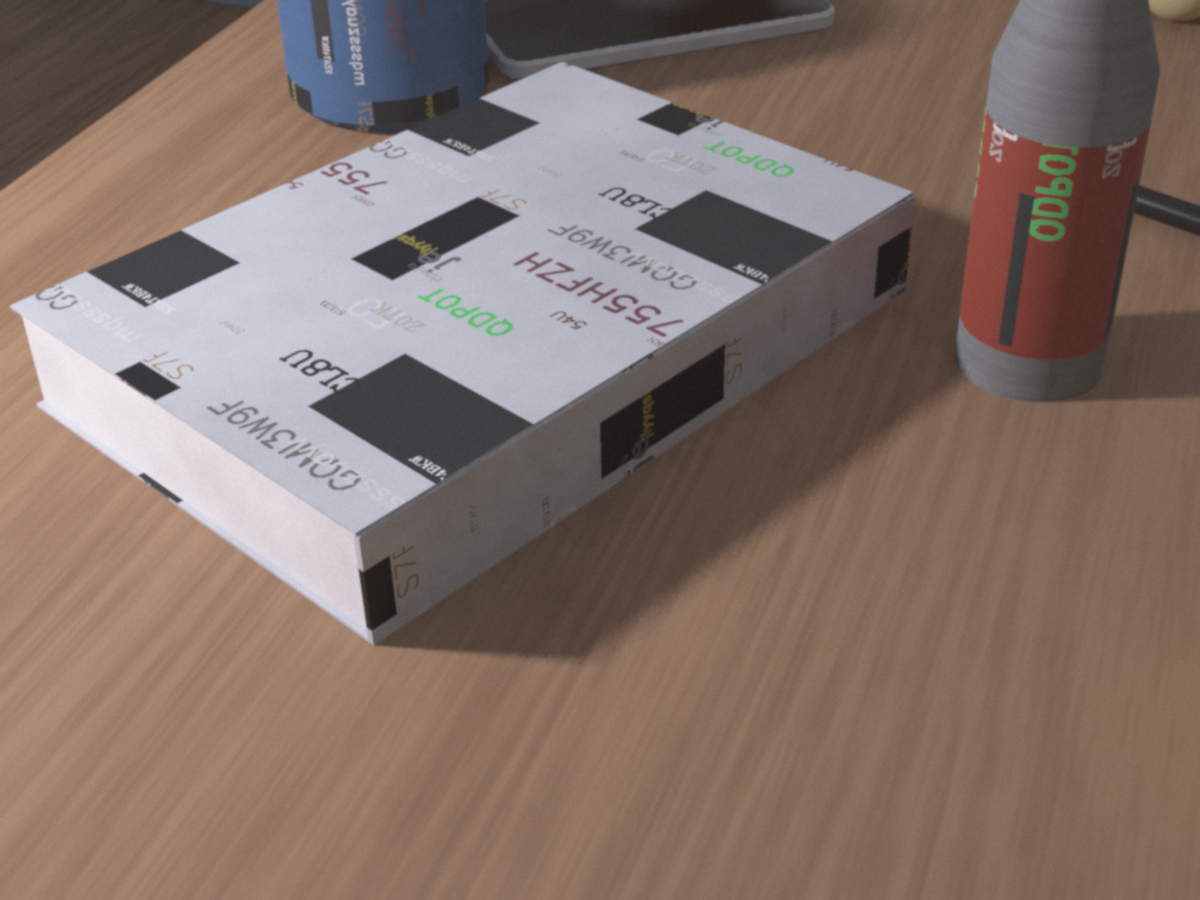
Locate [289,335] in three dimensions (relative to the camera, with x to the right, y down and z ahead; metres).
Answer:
(-0.085, -0.031, 0.459)

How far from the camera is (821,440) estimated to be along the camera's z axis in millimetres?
474

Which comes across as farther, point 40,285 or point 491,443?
point 40,285

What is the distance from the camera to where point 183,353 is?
0.452 meters

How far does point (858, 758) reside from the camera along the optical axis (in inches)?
14.81

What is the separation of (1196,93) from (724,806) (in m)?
0.415

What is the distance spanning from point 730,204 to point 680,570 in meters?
0.138

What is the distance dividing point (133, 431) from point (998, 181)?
0.810 feet

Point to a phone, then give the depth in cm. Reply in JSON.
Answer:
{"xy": [635, 29], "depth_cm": 69.5}

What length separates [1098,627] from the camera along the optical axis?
40.9 centimetres

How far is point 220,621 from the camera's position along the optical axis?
0.417m

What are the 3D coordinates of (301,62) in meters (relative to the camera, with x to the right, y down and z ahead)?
(-0.113, -0.146, 0.630)

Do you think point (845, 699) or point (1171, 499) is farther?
point (1171, 499)

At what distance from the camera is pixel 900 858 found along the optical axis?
0.353 metres

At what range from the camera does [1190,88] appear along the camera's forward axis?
0.657 meters

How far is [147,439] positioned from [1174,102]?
0.417 meters

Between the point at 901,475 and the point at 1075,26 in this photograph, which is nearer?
the point at 1075,26

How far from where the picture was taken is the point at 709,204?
0.514 meters
